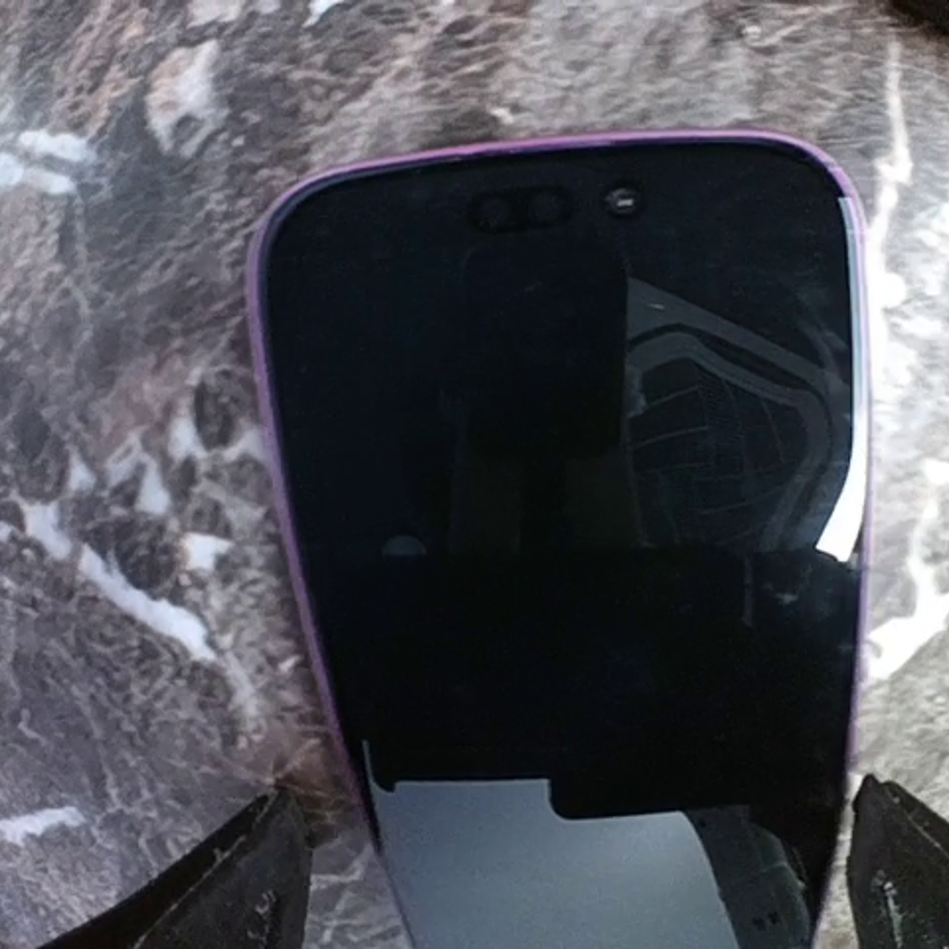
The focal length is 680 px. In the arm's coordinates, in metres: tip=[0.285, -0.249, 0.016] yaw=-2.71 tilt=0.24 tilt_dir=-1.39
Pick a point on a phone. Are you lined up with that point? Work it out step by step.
Phone: at (562, 366)
Going straight down, the gripper lands at: (581, 836)
Offset right in the image ~ -0.002 m
Offset up in the image ~ 0.068 m
Image right, in the arm's axes = (cos(yaw), sin(yaw)) = (cos(-2.71), sin(-2.71)) = (-0.908, -0.418)
Image up, in the arm's axes = (-sin(yaw), cos(yaw)) = (0.418, -0.908)
Move = offset right * image right + offset up * image up = -0.002 * (-0.908, -0.418) + 0.068 * (0.418, -0.908) = (0.030, -0.061) m
New position = tip + move = (0.285, -0.249) + (0.030, -0.061) = (0.315, -0.310) m
Length of the move = sqrt(0.030**2 + (-0.061)**2) = 0.068 m
Lined up (within 0.02 m)? 0.068 >= 0.02, so no
